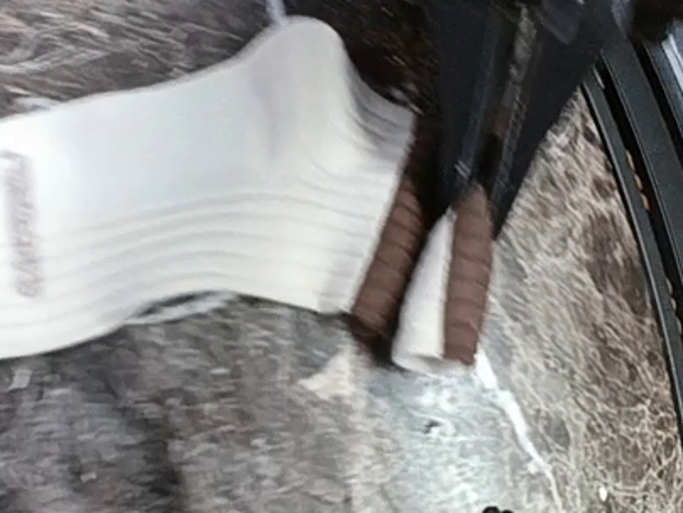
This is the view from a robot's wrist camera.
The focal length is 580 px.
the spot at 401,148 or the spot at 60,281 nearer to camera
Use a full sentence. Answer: Between the spot at 401,148 and the spot at 60,281, the lens is nearest to the spot at 60,281.
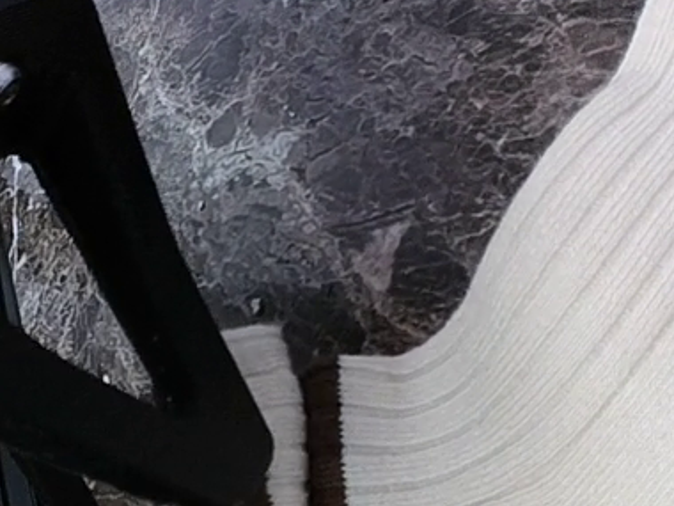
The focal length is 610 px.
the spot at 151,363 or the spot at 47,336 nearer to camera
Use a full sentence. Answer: Between the spot at 151,363 and the spot at 47,336, the lens is nearest to the spot at 151,363.
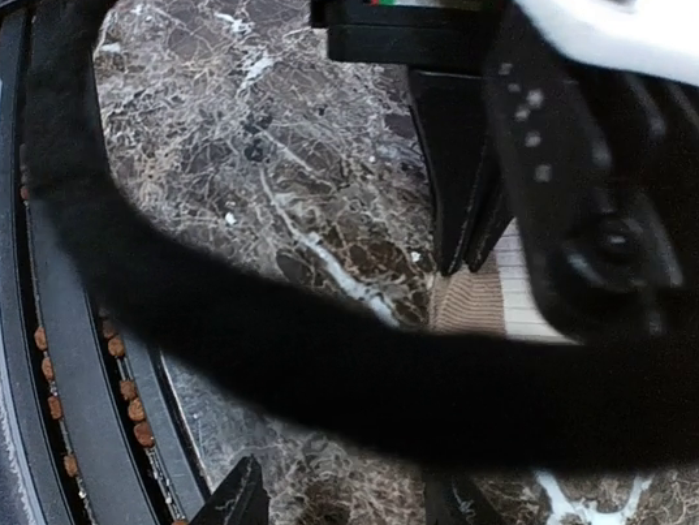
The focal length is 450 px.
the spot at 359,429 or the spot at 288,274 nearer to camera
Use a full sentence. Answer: Between the spot at 359,429 and the spot at 288,274, the lens is nearest to the spot at 359,429.
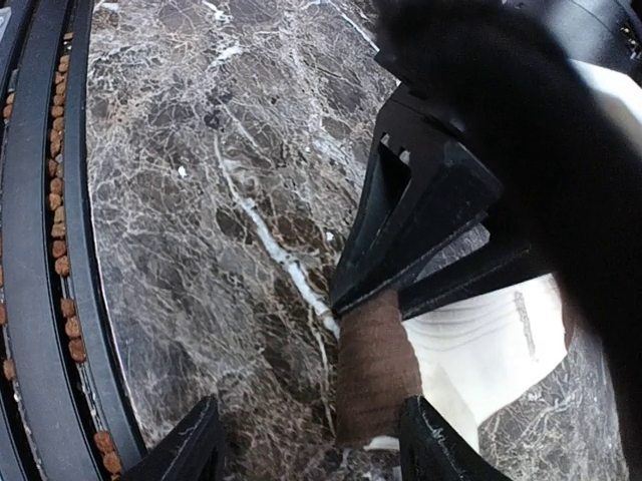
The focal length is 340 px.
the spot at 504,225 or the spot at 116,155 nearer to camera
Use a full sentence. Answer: Between the spot at 504,225 and the spot at 116,155, the lens is nearest to the spot at 504,225.
